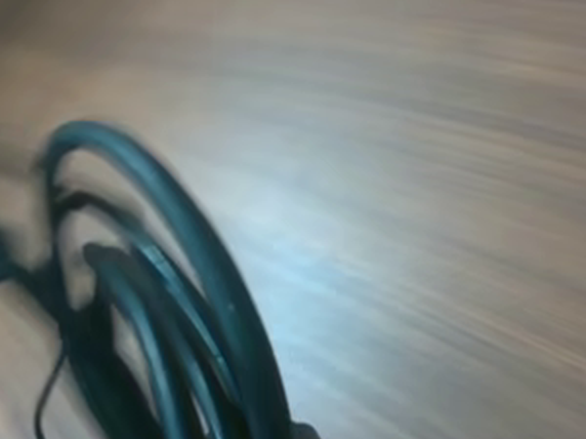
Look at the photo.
Operator: The spot at (456, 377) further away than the spot at (247, 239)?
A: Yes B: No
Robot: B: No
Operator: Could you estimate how far the spot at (364, 319) is from the camera?
A: 46.5 cm B: 96.1 cm
Robot: A: 46.5 cm
Operator: Camera-wise, the spot at (366, 320) or the spot at (36, 410), which is closer?
A: the spot at (366, 320) B: the spot at (36, 410)
Robot: A: the spot at (366, 320)
Operator: what depth is the spot at (417, 239) at
A: 98.9 cm B: 47.9 cm C: 204.0 cm
Robot: B: 47.9 cm
Operator: How far from the camera would you say the spot at (321, 266) is?
A: 15.9 cm B: 50.1 cm C: 23.3 cm D: 34.2 cm
Robot: B: 50.1 cm
Operator: what is distance between the spot at (417, 239) and the spot at (247, 239)
A: 76.4 cm B: 25.4 cm C: 44.1 cm D: 14.7 cm
Robot: D: 14.7 cm
Operator: Estimate the real-world distance between the spot at (456, 377) and the spot at (366, 320).
A: 12.4 cm B: 7.6 cm
Robot: B: 7.6 cm
